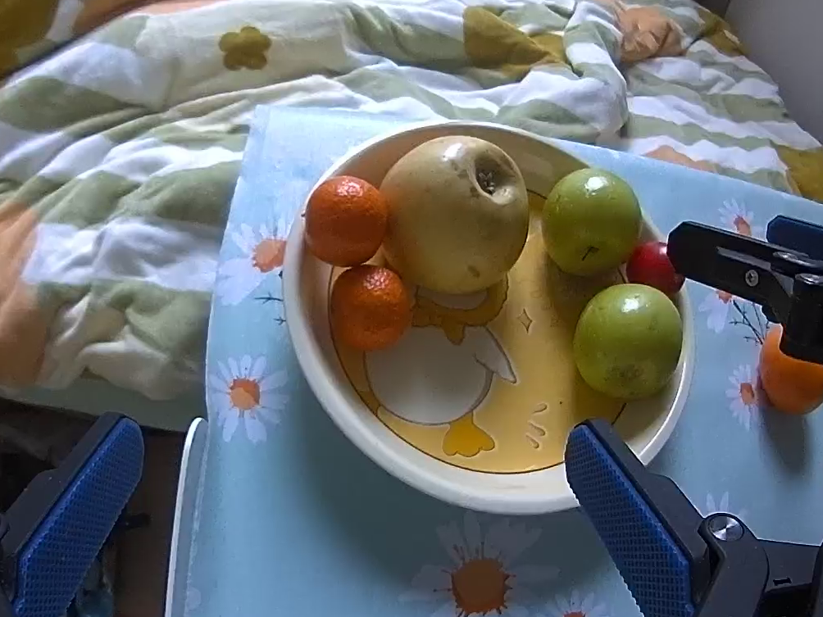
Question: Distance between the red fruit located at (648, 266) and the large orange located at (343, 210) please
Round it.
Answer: 6 in

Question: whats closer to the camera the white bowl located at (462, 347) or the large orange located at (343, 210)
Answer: the large orange

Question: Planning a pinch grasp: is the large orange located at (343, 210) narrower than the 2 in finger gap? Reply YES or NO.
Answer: YES

